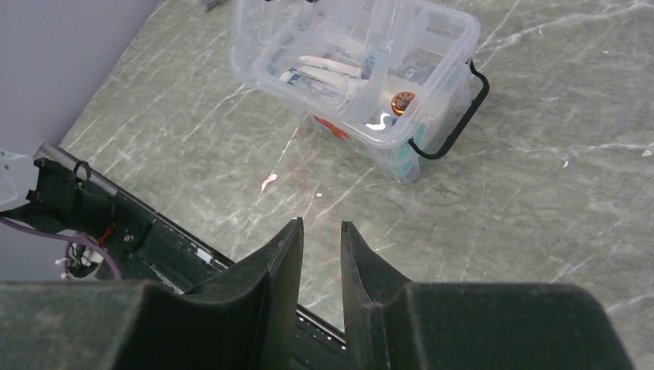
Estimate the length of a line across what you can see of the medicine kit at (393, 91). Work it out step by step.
True span ≈ 24.9 cm
Edges: (264, 91), (488, 91)
Apparent span = 488 - 264 = 224 px
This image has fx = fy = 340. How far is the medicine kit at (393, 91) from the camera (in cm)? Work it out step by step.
Depth = focal length * true span / apparent span = 340 * 24.9 / 224 = 37.8 cm
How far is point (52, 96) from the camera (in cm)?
67.6
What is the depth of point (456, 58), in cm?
31.1
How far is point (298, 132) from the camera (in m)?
0.499
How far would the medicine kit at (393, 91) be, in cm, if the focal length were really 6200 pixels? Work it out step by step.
Depth = focal length * true span / apparent span = 6200 * 24.9 / 224 = 689.2 cm
